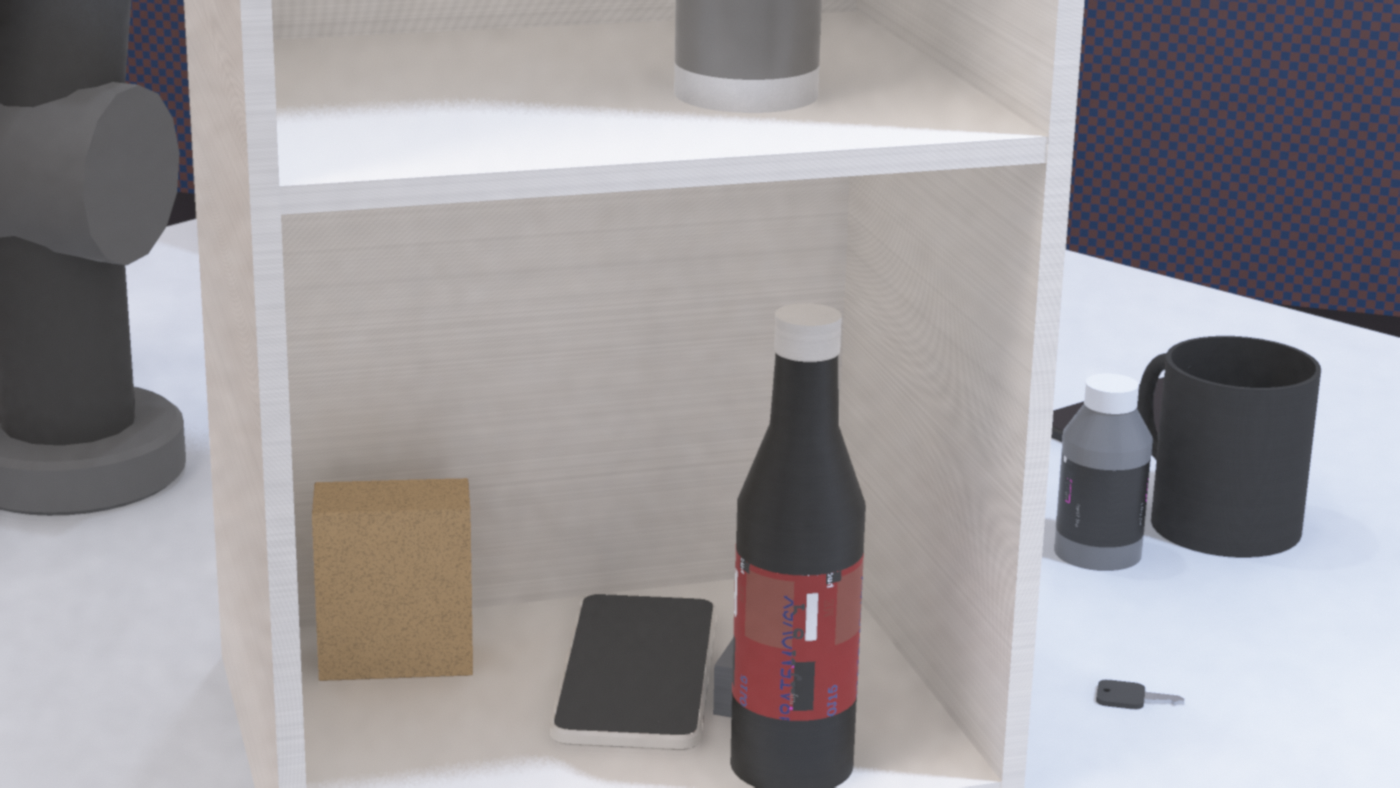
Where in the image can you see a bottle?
[1104, 478]

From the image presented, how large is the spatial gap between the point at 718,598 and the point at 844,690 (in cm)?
21.3

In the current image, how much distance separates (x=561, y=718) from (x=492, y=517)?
0.153 m

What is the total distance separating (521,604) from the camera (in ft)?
4.498

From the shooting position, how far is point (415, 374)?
1.307 m

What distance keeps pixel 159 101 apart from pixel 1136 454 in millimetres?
607

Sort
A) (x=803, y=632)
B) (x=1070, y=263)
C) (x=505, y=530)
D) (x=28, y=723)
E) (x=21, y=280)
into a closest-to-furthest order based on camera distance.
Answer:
(x=803, y=632)
(x=28, y=723)
(x=505, y=530)
(x=21, y=280)
(x=1070, y=263)

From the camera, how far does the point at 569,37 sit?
1.238 metres

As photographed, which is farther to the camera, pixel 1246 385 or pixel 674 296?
pixel 1246 385

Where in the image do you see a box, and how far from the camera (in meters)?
[393,578], 1.267 meters

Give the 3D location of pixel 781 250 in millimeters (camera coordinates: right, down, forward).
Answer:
(44, -77, 1341)

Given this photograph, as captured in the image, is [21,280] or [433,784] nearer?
[433,784]

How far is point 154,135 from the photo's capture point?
4.866 feet

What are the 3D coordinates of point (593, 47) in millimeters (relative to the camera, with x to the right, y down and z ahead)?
(-52, -168, 1220)

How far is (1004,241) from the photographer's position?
44.99 inches

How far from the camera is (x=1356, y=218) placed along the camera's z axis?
4.113 metres

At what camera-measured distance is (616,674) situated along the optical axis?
1.280 m

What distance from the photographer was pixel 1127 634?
1377 millimetres

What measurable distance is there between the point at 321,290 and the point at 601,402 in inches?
6.51
